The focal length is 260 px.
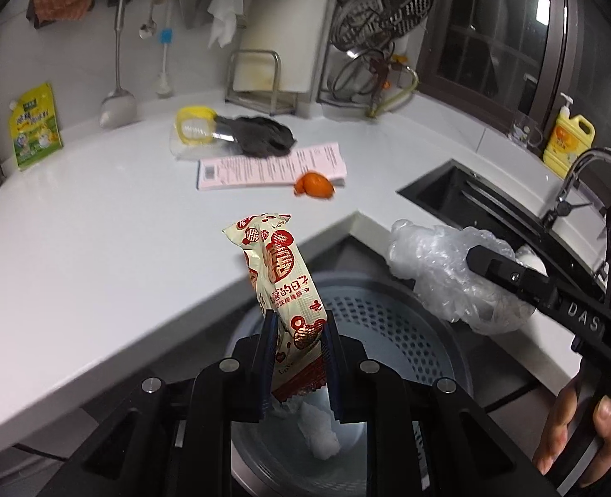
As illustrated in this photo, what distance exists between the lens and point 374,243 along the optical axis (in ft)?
0.973

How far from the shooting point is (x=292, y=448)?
1.056 ft

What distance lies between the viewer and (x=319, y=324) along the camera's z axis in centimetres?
11.0

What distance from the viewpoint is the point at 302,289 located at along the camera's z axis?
4.59 inches

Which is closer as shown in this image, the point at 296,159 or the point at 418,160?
the point at 296,159

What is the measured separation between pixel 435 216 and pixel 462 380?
21.7 centimetres

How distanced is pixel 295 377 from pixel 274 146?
0.908ft

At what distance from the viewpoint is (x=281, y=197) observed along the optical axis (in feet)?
0.927

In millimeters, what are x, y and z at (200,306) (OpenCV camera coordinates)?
(-76, 41, 170)

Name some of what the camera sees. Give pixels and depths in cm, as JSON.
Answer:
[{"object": "perforated bin", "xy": [386, 328], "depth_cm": 33.3}, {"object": "counter", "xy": [91, 241], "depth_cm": 18.4}, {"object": "cream-and-red snack wrapper", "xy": [285, 284], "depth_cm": 11.8}]

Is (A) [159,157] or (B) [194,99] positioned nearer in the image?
(A) [159,157]

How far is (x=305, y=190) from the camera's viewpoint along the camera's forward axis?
0.292m

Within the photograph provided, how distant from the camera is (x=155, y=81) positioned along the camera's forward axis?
1.503 ft

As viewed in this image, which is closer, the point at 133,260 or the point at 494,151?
the point at 133,260

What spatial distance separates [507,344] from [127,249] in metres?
0.406

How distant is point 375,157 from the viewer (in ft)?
1.473

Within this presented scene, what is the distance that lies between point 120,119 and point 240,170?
41.4 cm

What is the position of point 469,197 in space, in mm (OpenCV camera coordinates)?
(440, -139, 574)
